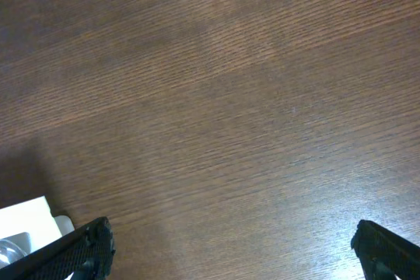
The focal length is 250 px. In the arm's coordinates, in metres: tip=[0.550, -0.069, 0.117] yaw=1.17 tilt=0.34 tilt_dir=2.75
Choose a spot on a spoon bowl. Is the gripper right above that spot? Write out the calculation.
Spoon bowl: at (1, 250)
Where the gripper would land: (234, 167)
Error right in the image ≈ -0.187 m
Error up in the image ≈ -0.066 m
Image right, in the arm's axes = (cos(yaw), sin(yaw)) = (cos(1.17), sin(1.17)) = (0.390, 0.921)
Image up, in the arm's axes = (-sin(yaw), cos(yaw)) = (-0.921, 0.390)
Move = error right · image right + error up · image up = -0.187 · (0.390, 0.921) + (-0.066) · (-0.921, 0.390) = (-0.012, -0.198) m
Target = tip + move = (0.550, -0.069) + (-0.012, -0.198) = (0.538, -0.267) m
Distance to move = √((-0.012)² + (-0.198)²) = 0.198 m
Lined up (within 0.02 m)? 0.198 ≥ 0.02, so no
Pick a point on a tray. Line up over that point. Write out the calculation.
Tray: at (19, 214)
Where the gripper would land: (234, 167)
Error right in the image ≈ -0.145 m
Error up in the image ≈ -0.024 m
Image right, in the arm's axes = (cos(yaw), sin(yaw)) = (cos(1.17), sin(1.17)) = (0.390, 0.921)
Image up, in the arm's axes = (-sin(yaw), cos(yaw)) = (-0.921, 0.390)
Move = error right · image right + error up · image up = -0.145 · (0.390, 0.921) + (-0.024) · (-0.921, 0.390) = (-0.034, -0.143) m
Target = tip + move = (0.550, -0.069) + (-0.034, -0.143) = (0.516, -0.212) m
Distance to move = √((-0.034)² + (-0.143)²) = 0.147 m
Already lined up (within 0.02 m)? 0.147 ≥ 0.02, so no
